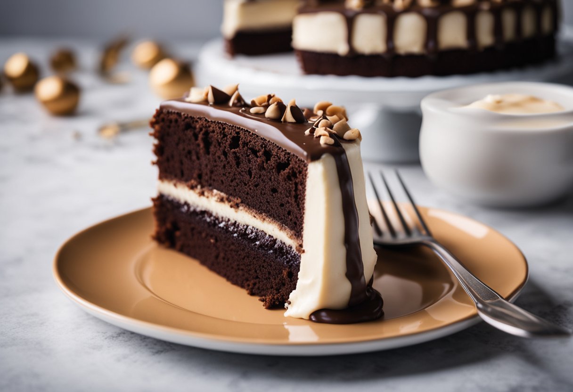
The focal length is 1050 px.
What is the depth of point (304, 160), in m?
0.42
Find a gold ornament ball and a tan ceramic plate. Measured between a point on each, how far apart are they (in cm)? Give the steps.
Gold ornament ball: at (58, 95), depth ≈ 75.0 cm
Tan ceramic plate: at (253, 329), depth ≈ 40.8 cm
Offset in the image plane ≈ 19.5 cm
Depth offset = 75.0 - 40.8 = 34.2 cm
Total distance = √(offset in the image plane² + depth offset²) = √(19.5² + 34.2²) = 39.4 cm
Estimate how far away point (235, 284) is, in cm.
47.3
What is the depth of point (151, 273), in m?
0.47
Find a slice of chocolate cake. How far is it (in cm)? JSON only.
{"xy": [268, 200], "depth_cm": 46.1}
